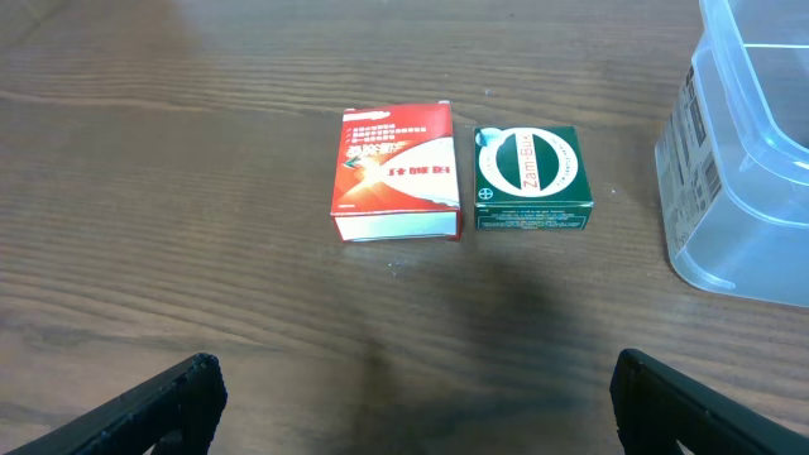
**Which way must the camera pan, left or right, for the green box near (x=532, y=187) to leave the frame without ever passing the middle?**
Left.

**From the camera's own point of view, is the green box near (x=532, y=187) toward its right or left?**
Right.

